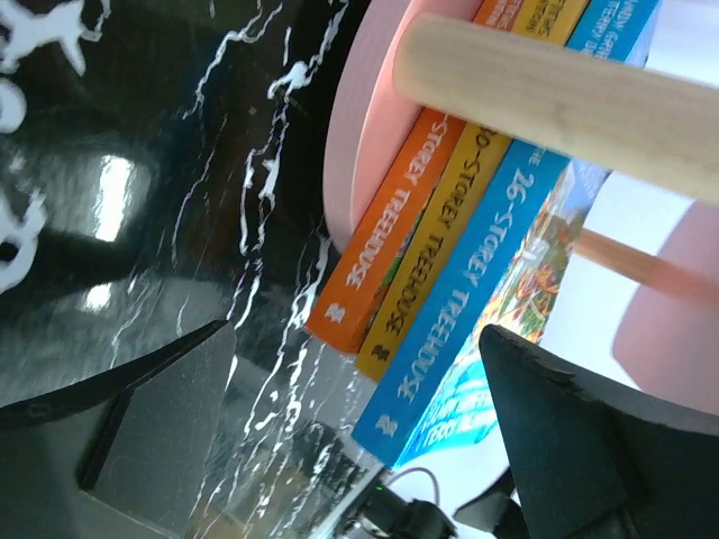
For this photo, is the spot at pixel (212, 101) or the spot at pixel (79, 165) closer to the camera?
The spot at pixel (79, 165).
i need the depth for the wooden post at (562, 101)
0.129 meters.
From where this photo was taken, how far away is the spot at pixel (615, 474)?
0.071 meters.
